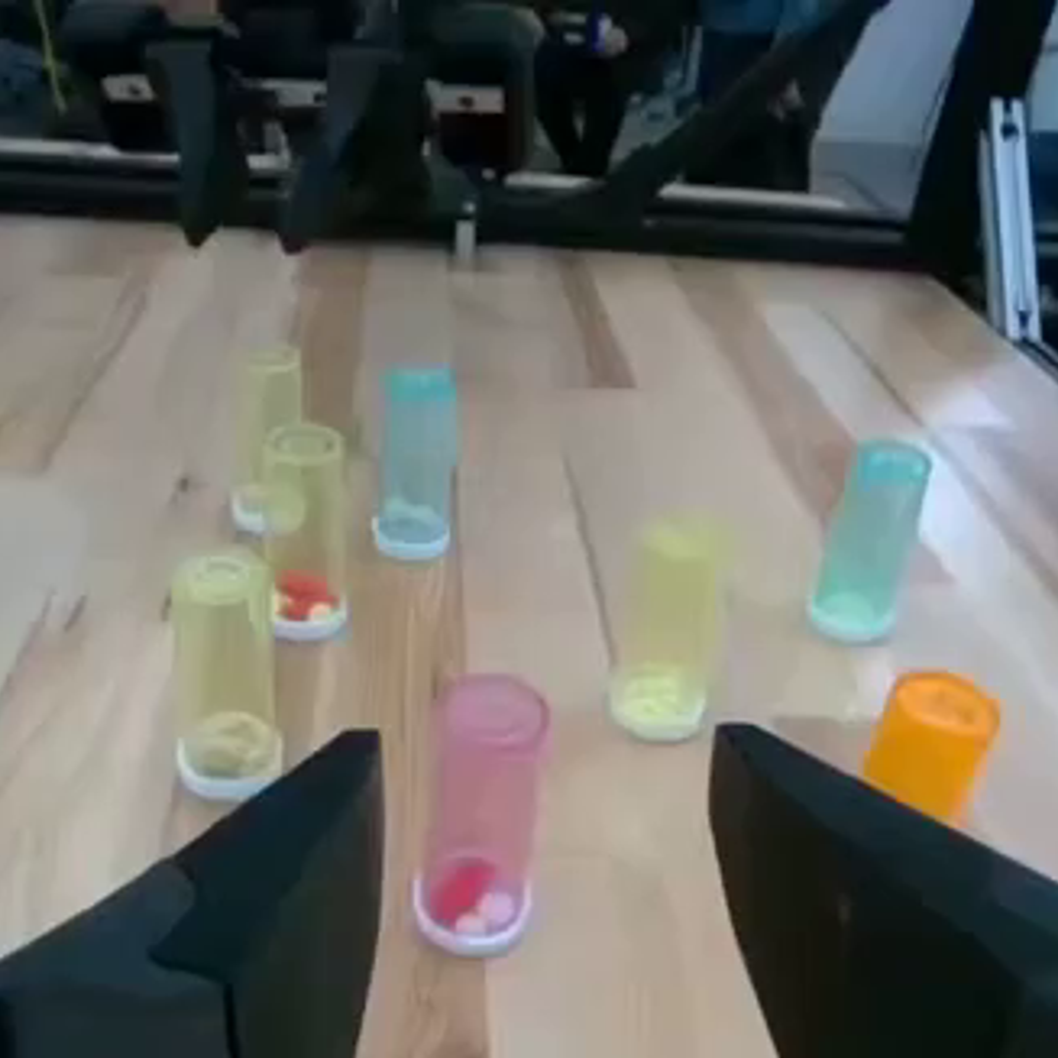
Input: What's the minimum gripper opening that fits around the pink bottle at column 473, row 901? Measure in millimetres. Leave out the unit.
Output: 21
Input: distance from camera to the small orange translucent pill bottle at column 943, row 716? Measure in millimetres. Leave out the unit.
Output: 215
